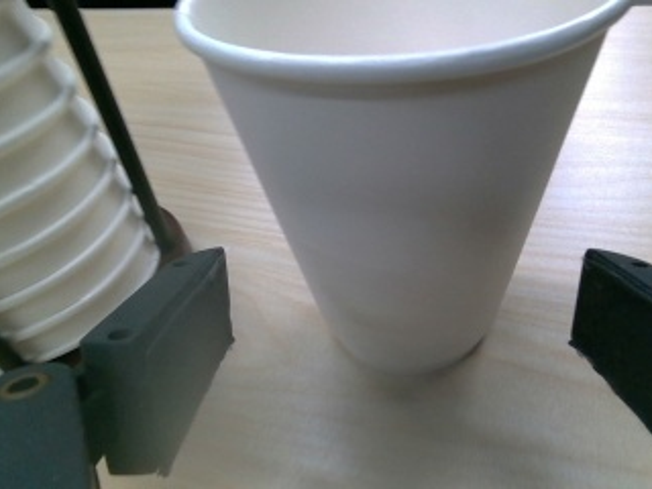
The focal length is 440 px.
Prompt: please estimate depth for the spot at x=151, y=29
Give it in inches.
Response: 17.5 in or so.

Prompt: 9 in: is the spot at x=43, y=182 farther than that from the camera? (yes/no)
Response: No

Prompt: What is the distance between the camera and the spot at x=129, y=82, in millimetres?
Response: I'd say 353 mm.

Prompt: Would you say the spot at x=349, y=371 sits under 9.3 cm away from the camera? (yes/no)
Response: No

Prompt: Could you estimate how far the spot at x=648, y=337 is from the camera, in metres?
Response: Somewhere near 0.071 m.

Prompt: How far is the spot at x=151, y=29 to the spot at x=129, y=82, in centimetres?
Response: That's roughly 12.5 cm.

